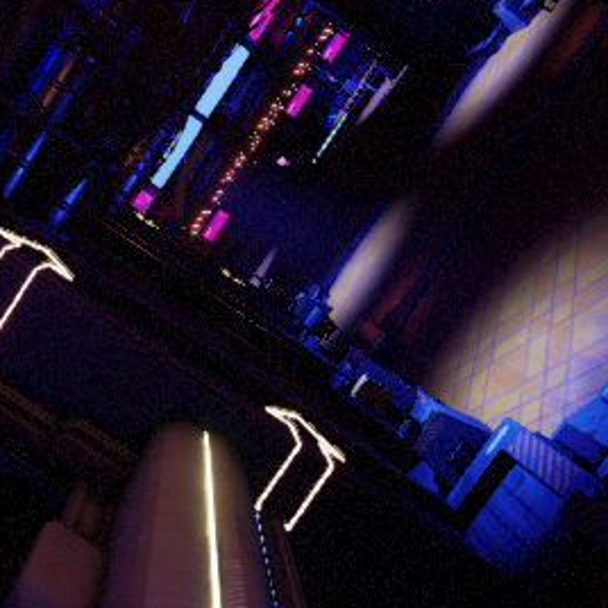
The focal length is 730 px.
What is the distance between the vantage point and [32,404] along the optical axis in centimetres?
744

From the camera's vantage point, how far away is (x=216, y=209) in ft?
188

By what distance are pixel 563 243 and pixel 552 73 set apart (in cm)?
760

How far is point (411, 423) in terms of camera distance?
470 inches

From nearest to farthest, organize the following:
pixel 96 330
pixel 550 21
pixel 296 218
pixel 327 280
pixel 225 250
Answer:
pixel 96 330 < pixel 550 21 < pixel 327 280 < pixel 296 218 < pixel 225 250

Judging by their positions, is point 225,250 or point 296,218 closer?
point 296,218

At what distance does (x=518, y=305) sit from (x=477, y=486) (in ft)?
13.5

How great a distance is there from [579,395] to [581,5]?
45.3ft

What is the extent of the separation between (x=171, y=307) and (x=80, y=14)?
19.7 ft

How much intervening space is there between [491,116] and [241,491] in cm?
1745

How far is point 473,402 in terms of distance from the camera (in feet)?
43.3

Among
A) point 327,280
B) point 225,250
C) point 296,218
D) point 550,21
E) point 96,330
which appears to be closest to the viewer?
point 96,330

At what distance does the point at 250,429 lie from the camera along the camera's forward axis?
26.5ft

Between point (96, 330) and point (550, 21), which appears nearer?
point (96, 330)

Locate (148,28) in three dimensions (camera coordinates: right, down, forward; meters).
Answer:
(-2.62, -4.65, 11.61)

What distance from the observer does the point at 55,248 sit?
31.1 feet

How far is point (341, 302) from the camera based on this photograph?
24.0 meters

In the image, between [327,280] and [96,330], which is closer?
[96,330]

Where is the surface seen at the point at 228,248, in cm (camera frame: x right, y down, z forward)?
(-641, -456, 5801)

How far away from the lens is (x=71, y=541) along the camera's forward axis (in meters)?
5.78

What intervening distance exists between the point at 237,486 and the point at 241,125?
38686mm

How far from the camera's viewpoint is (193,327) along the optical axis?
44.6 feet

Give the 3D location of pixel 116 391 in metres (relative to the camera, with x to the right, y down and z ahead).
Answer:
(-2.08, 0.95, 7.79)
